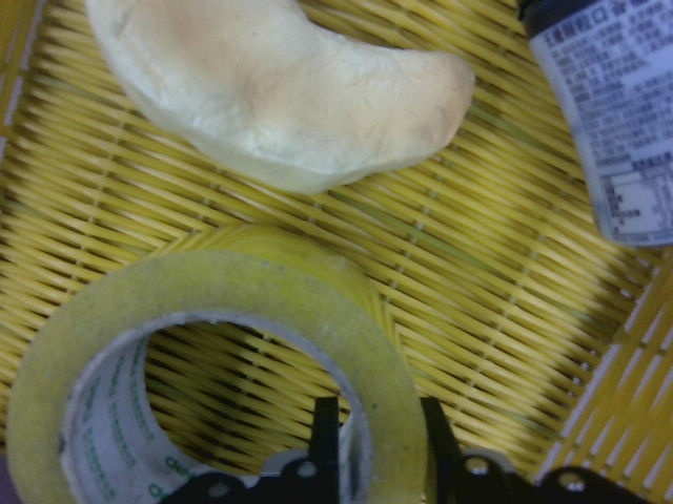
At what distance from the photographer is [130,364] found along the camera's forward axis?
16.2 cm

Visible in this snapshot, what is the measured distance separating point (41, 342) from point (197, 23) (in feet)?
0.276

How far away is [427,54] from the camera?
13.4cm

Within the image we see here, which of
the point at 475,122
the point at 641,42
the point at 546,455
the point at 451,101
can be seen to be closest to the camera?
the point at 641,42

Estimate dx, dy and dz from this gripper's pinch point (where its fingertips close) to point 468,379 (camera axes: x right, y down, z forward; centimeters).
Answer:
(3.5, -1.2, 1.6)

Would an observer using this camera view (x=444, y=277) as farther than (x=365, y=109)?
Yes

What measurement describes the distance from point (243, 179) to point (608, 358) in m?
0.141

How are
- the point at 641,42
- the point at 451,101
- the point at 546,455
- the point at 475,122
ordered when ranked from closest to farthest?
the point at 641,42
the point at 451,101
the point at 475,122
the point at 546,455

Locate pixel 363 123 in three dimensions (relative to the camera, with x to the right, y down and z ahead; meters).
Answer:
(0.007, -0.034, 0.125)

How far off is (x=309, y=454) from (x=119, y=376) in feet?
0.233

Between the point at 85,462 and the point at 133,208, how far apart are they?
0.079 metres

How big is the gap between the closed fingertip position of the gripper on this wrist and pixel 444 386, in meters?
0.032

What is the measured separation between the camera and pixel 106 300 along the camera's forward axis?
114 mm

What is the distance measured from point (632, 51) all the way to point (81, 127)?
6.24 inches

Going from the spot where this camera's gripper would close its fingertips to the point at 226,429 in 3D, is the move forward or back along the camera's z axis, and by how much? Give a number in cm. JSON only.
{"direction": "forward", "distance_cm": 1.9}

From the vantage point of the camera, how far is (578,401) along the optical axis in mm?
175

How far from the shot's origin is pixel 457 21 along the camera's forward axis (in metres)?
0.148

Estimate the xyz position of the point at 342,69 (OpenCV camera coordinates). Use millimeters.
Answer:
(1, -47, 124)

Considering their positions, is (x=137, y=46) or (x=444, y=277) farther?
(x=444, y=277)

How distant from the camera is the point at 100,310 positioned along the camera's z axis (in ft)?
0.376

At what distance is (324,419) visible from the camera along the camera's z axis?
141 mm

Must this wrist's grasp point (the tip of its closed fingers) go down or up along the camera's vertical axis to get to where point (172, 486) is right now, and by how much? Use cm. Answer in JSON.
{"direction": "down", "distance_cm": 1.8}

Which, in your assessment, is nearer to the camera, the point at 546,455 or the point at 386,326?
the point at 386,326

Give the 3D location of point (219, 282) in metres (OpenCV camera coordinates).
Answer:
(-0.028, 0.007, 0.114)

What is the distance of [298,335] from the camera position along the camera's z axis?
117 millimetres

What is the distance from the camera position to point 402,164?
0.136 m

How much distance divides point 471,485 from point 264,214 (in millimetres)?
101
